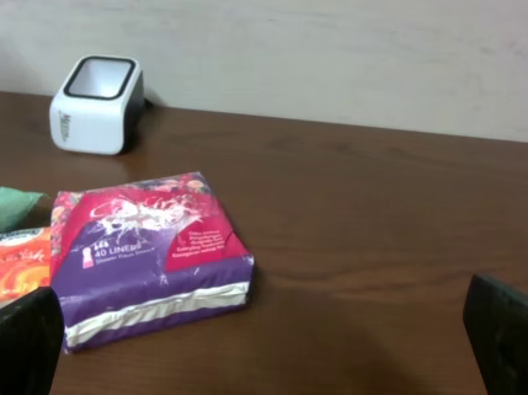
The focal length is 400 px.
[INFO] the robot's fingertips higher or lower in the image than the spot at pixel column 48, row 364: higher
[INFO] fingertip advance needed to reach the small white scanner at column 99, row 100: 0.382 metres
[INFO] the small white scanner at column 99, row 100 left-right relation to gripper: left
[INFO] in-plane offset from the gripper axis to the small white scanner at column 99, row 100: left: 0.183 metres / down: 0.045 metres
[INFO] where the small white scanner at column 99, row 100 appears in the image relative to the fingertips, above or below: above
